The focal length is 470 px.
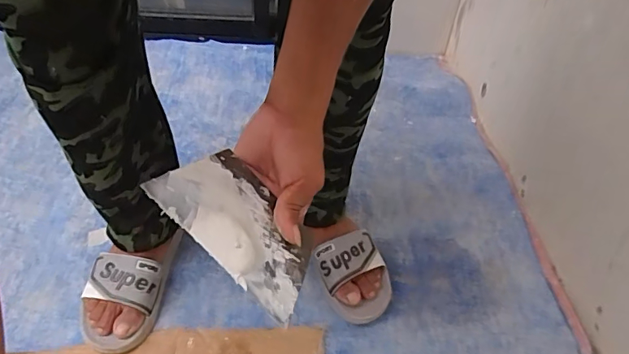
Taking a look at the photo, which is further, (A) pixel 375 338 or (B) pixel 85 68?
(A) pixel 375 338

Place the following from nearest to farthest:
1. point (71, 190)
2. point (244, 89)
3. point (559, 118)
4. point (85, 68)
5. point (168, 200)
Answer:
point (168, 200) < point (85, 68) < point (559, 118) < point (71, 190) < point (244, 89)

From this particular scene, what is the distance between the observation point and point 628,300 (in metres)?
0.660

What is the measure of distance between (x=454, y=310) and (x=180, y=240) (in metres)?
0.474

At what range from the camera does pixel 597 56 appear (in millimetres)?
735

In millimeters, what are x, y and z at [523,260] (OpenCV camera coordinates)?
(382, 152, 852)

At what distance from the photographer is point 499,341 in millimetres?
708

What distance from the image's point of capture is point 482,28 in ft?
3.919

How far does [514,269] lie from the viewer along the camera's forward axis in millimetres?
834

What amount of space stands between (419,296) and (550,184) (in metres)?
0.322

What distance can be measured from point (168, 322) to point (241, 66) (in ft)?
2.606

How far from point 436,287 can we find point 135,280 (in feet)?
1.588

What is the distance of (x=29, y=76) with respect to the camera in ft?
1.638

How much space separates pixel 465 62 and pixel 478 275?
0.724 metres

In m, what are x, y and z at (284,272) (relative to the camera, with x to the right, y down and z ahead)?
(-0.025, 0.078, 0.380)

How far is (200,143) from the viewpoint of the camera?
3.469ft

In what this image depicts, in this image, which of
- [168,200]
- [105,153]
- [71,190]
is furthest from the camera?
[71,190]

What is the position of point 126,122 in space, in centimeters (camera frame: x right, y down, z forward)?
(-24.0, -7.0, 59.4)

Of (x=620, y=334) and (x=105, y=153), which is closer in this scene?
(x=105, y=153)

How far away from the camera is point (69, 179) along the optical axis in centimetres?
94.1

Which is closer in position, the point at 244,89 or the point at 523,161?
the point at 523,161

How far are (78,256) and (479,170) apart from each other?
32.46 inches

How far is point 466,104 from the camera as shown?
48.82 inches
